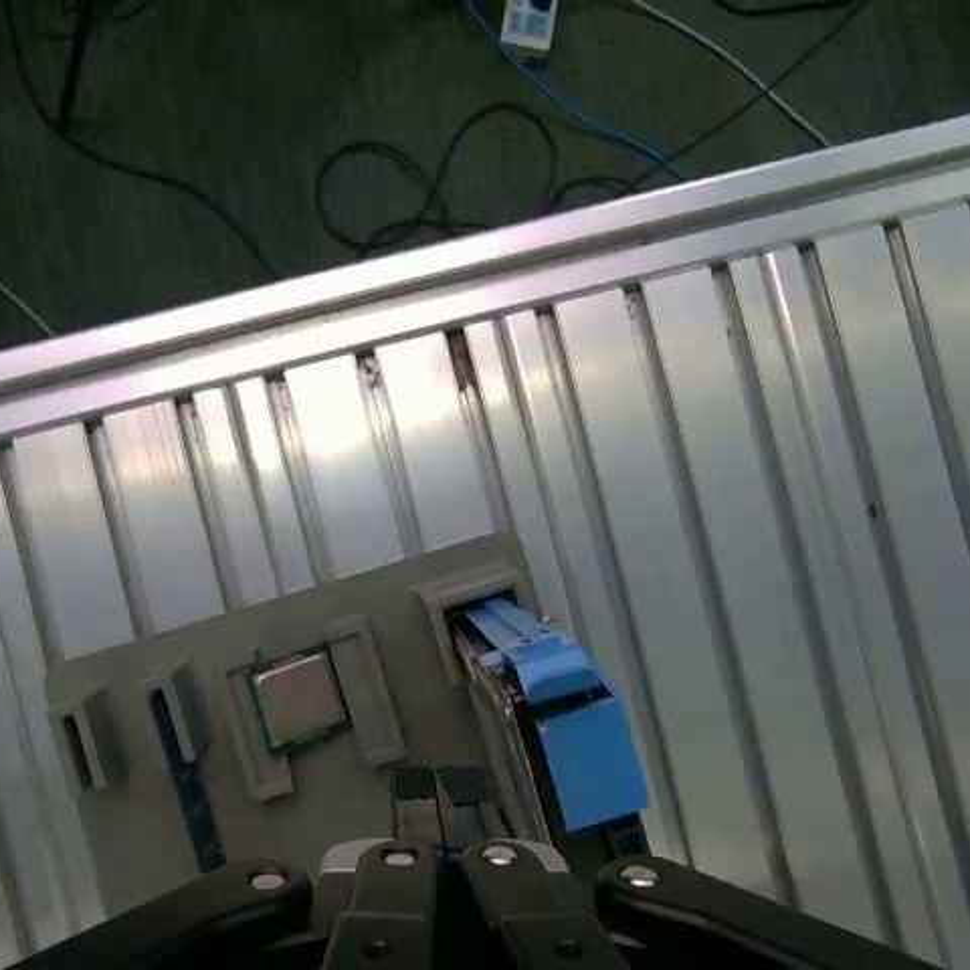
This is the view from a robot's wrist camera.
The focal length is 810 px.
1. If every pixel's x is replaced by the image width minus x, which side of the small silver chip at column 300, row 702 does the blue bracket land on, right or left?
left
2. Subtracting the camera distance of the blue bracket from that of the small silver chip at column 300, row 702, is the result positive or negative?
positive
3. To tow the small silver chip at column 300, row 702 farther from the blue bracket, which way should the robot drag it, left or right?
left
4. If a sensor reports each object's distance from the lens in meters, which reading would be lower, the blue bracket or the small silver chip at column 300, row 702?
the blue bracket
